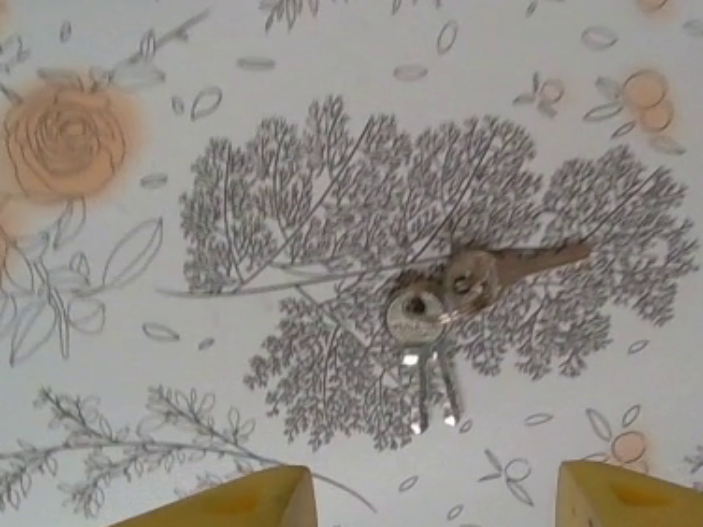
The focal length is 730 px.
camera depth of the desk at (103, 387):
7.4 inches
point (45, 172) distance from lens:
7.0 inches
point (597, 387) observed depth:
7.6 inches
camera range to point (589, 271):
7.3 inches
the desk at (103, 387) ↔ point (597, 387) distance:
5.0 inches
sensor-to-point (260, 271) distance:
7.2 inches
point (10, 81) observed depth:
6.8 inches
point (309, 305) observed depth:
7.3 inches
